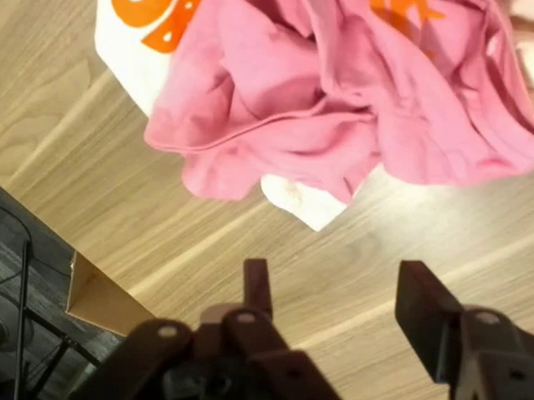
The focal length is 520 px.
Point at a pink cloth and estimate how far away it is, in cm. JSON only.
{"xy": [309, 94], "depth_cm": 31.7}
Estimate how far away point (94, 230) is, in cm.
54.0
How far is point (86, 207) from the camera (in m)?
0.523
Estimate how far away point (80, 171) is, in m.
0.498
